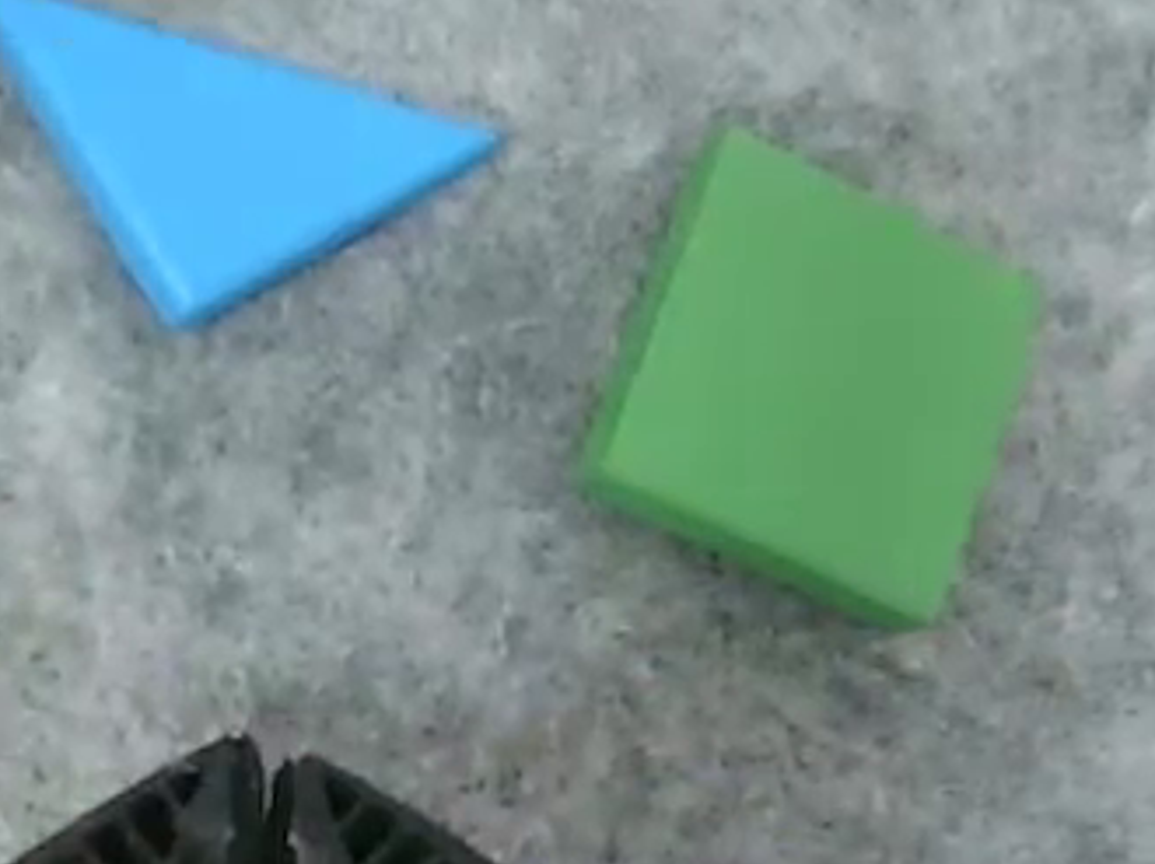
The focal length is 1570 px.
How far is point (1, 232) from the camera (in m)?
0.14
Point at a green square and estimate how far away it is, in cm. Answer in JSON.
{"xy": [824, 358], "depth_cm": 14.3}
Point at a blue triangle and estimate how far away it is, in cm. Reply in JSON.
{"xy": [225, 166], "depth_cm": 13.6}
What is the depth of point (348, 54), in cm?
14.8
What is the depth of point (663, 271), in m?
0.14
